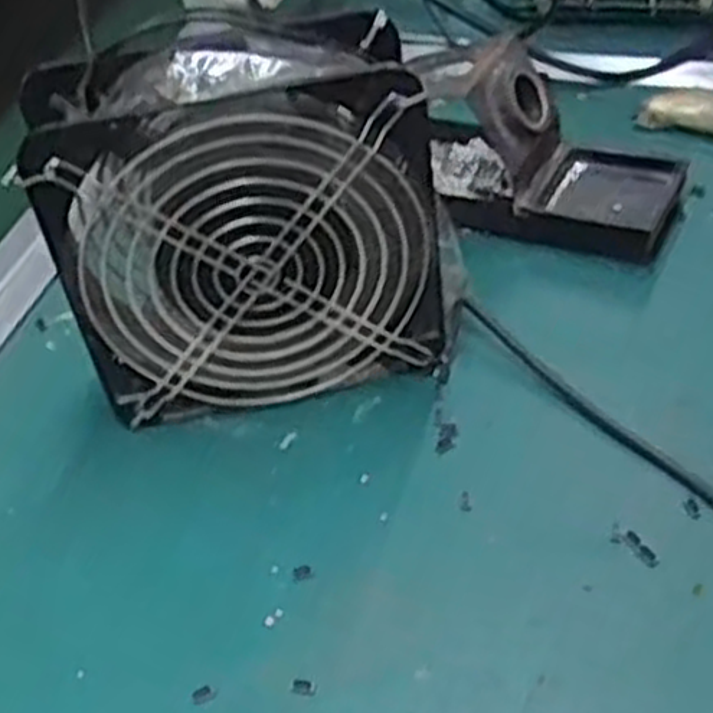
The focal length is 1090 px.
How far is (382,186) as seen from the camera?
0.432 m

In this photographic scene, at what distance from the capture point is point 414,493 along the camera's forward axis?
1.470 ft

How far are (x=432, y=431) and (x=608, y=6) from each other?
0.364 m

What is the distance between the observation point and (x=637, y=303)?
52.0 centimetres

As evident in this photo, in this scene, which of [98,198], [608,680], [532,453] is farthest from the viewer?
[532,453]

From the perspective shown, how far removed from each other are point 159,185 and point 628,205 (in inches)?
9.93

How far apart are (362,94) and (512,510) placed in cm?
17.1

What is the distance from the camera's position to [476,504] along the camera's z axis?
1.438ft

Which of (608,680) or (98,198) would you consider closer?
(608,680)

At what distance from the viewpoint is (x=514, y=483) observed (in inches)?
17.49

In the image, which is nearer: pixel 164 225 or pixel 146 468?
pixel 164 225

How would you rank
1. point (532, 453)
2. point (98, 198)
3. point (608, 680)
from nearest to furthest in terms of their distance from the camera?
point (608, 680) → point (98, 198) → point (532, 453)

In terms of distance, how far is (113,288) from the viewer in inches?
17.33

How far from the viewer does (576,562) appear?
41.2 centimetres

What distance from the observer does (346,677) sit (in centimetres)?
38.9

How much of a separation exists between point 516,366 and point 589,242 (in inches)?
3.76

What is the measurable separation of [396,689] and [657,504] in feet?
0.425

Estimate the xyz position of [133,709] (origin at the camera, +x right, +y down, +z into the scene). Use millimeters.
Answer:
(-79, 126, 387)

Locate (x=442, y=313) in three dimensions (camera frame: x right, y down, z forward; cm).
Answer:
(3.9, -1.9, 48.8)

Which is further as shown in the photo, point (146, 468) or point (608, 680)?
point (146, 468)

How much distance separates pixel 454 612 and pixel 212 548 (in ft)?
0.334

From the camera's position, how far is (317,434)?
1.564 ft

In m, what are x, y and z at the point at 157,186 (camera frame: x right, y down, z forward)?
(-0.073, -0.063, 0.417)
